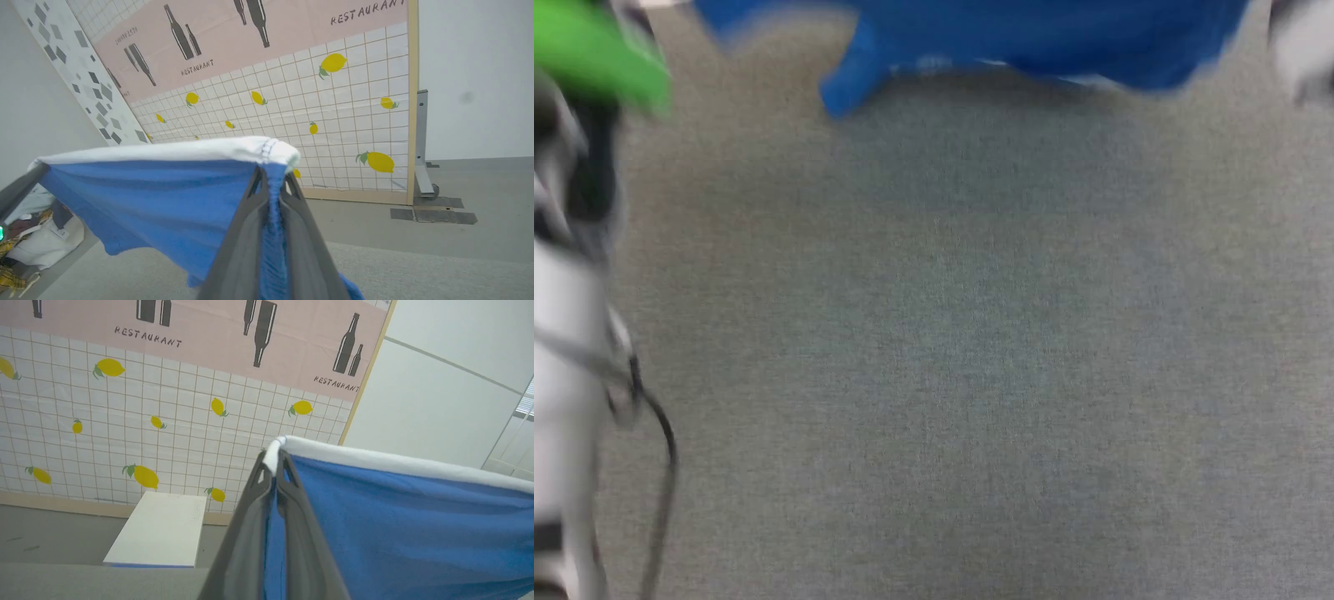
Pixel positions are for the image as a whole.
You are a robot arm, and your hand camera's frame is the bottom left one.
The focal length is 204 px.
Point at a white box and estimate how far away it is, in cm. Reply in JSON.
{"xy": [161, 528], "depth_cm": 60.2}
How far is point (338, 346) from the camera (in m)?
0.645
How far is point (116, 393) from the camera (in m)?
0.586
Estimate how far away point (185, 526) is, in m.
0.629
